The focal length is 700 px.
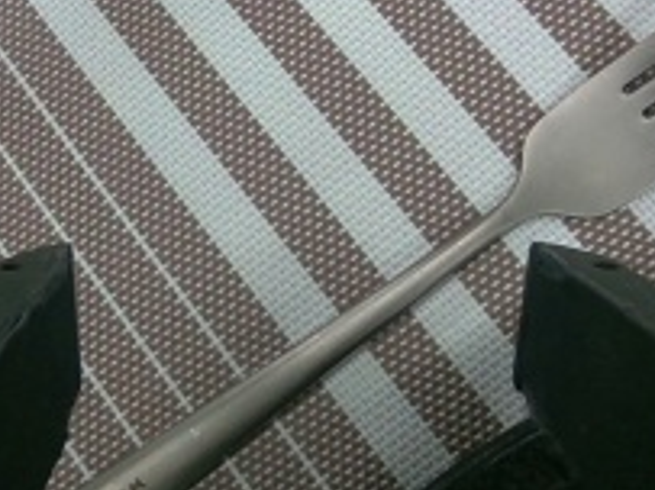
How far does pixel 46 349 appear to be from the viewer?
0.082 metres

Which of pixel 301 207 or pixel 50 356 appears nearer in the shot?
pixel 50 356

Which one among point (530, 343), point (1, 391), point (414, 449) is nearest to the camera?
point (1, 391)

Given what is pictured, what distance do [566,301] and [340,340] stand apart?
59 millimetres

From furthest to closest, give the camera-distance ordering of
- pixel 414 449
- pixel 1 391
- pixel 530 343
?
pixel 414 449
pixel 530 343
pixel 1 391

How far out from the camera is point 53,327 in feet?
0.277

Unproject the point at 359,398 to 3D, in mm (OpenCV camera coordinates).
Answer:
(6, 31, 143)

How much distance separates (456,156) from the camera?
14.8 cm

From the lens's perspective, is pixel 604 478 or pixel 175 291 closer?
pixel 604 478

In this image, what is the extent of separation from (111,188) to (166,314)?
0.030m

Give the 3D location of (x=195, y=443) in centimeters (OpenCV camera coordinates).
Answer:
(-2.7, 4.0, 14.0)

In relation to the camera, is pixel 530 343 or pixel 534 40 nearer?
pixel 530 343

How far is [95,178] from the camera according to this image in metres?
0.149

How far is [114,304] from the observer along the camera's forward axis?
145mm

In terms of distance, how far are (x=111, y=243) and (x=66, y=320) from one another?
0.196ft

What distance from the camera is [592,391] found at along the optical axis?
0.085 meters

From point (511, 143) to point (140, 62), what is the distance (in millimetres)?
81

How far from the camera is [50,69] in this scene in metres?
0.152

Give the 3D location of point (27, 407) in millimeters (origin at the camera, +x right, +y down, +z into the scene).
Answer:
(-34, 18, 76)

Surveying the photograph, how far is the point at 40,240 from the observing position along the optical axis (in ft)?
0.484

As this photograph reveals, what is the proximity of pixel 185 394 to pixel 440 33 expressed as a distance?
0.093m

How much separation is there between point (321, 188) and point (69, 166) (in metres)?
0.056

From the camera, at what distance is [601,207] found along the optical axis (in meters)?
0.145
